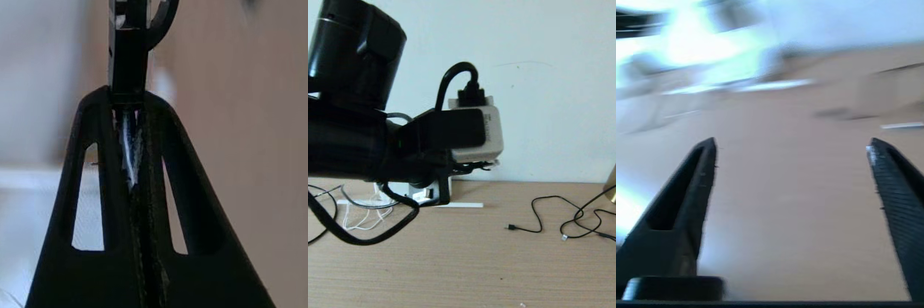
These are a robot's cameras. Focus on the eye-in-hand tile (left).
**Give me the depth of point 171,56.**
The depth is 48.7 cm.

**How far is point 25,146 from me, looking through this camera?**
Close to 51.3 cm.

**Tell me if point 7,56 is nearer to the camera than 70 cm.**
yes

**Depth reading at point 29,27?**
I'd say 48.7 cm.

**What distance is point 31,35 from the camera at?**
Roughly 49.1 cm.

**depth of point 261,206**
Looks like 44.6 cm.

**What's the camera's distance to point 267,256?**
Maybe 44.4 cm.

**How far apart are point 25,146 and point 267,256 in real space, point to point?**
Roughly 26.3 cm.

